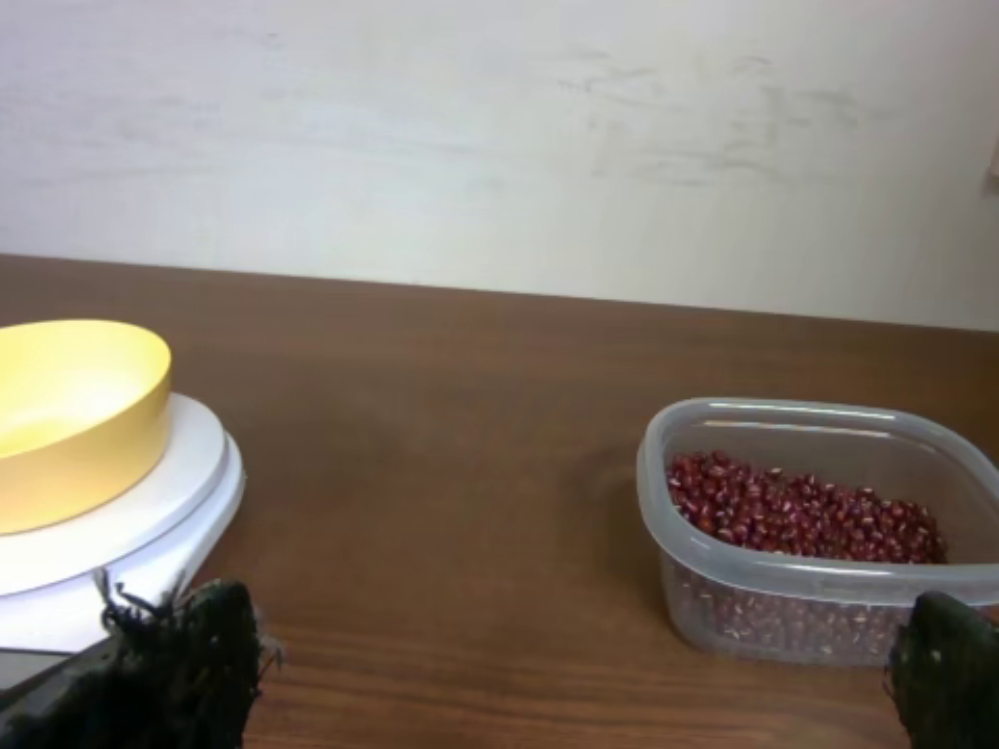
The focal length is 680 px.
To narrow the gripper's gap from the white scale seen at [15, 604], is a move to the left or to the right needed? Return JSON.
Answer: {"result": "left"}
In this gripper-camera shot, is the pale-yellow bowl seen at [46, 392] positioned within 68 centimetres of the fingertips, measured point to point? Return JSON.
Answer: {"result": true}
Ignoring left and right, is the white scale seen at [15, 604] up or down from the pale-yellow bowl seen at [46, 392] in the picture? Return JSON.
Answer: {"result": "down"}
